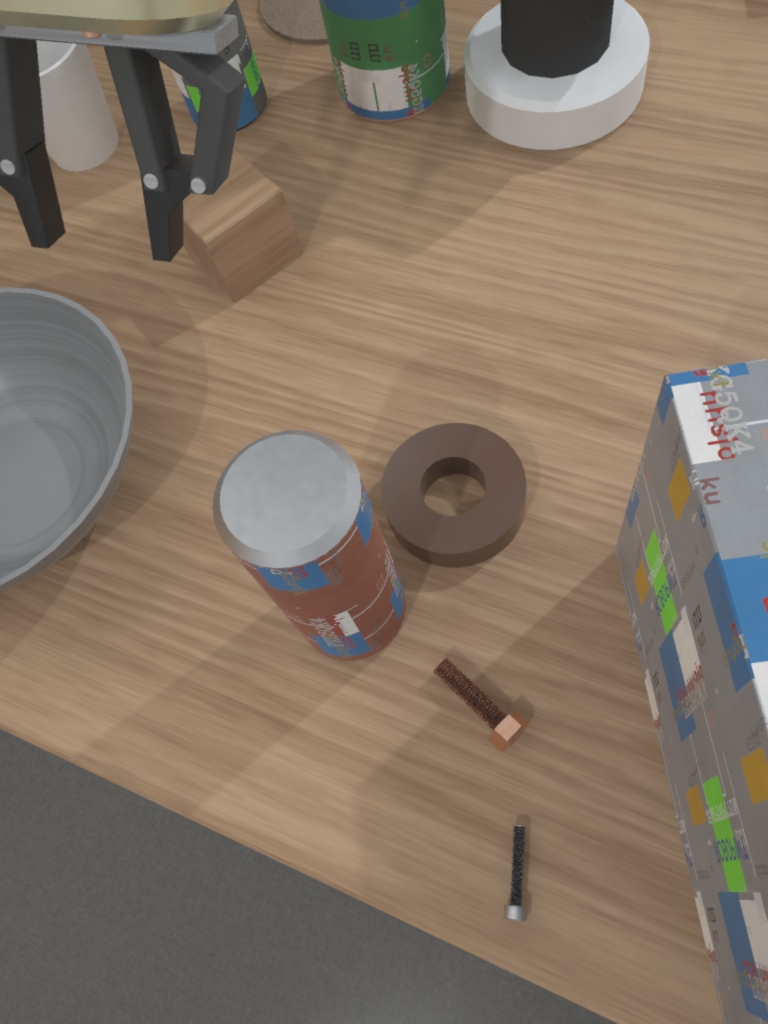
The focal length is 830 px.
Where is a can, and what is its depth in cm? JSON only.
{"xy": [312, 541], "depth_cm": 27.6}
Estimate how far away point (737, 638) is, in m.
0.23
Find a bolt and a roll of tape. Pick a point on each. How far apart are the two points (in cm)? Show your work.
Bolt: at (482, 706), depth ≈ 36.6 cm
Roll of tape: at (443, 460), depth ≈ 41.3 cm
Offset in the image plane ≈ 11.2 cm
Depth offset = 41.3 − 36.6 = 4.7 cm
Straight-line distance = √(offset in the image plane² + depth offset²) = √(11.2² + 4.7²) = 12.1 cm
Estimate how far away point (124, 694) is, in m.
0.41
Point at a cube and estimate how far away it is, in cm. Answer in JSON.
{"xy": [240, 230], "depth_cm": 45.8}
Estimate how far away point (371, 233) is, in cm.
50.3
